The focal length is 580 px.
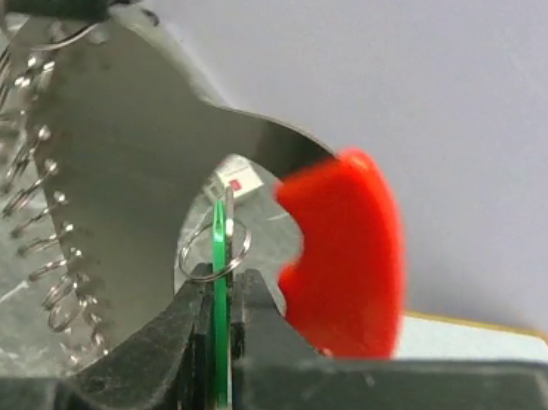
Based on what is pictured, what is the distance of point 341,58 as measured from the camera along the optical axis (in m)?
0.660

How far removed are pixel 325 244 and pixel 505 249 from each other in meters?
0.600

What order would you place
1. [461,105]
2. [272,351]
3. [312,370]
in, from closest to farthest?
1. [312,370]
2. [272,351]
3. [461,105]

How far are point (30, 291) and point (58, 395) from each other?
0.489 meters

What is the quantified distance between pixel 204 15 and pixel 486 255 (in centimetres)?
44.9

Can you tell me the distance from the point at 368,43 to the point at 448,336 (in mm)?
352

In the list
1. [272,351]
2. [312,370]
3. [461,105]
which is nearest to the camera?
[312,370]

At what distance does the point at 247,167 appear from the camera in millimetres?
657

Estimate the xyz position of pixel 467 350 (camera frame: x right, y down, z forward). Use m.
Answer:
(0.226, 0.170, 0.684)

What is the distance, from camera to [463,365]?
0.035 m

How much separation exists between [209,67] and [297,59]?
134 millimetres

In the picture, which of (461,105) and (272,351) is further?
(461,105)

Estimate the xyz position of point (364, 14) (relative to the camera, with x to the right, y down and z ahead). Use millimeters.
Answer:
(96, -204, 624)

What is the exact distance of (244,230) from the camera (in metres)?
0.653

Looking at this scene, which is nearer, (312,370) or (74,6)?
(312,370)

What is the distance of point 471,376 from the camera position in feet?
0.112

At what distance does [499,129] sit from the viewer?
1.995 feet

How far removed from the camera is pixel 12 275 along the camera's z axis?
1.558ft

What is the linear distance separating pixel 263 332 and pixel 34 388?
0.214 ft

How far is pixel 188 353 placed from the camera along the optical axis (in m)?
0.088

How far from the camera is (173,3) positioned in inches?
29.18

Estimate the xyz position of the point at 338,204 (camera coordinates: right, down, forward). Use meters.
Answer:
(0.013, 0.000, 0.117)
